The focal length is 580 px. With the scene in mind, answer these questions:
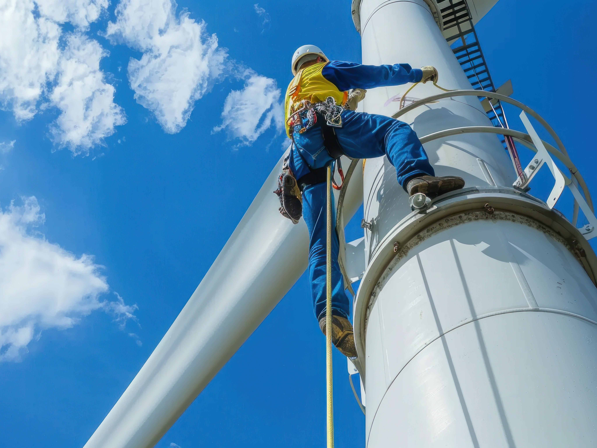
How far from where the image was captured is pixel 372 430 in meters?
2.98

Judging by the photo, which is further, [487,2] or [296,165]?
[487,2]

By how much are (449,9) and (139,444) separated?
29.6 feet

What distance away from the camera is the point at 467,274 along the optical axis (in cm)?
310

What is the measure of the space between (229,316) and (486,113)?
169 inches

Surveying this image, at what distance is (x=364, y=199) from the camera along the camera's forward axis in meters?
4.57

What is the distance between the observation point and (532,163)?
3.66 metres

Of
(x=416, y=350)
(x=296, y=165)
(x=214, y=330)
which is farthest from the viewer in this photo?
(x=214, y=330)

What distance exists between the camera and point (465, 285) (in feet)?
10.0

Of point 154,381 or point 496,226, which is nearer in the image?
point 496,226

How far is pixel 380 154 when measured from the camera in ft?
14.0

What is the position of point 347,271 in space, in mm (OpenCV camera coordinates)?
(431, 420, 5140)

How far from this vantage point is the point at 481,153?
4.13 m

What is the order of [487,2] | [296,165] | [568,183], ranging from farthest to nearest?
[487,2], [296,165], [568,183]

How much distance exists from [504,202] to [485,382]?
123 centimetres

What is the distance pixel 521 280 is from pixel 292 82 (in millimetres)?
2939

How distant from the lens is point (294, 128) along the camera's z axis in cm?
471

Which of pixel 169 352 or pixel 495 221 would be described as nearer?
pixel 495 221

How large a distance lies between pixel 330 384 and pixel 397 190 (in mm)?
1639

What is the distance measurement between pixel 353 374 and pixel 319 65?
2.70 m

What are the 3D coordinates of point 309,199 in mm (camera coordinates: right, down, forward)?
(88, -199, 4739)

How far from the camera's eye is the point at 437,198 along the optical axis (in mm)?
3506

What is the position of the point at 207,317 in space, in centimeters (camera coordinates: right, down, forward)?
(-127, 130, 811)
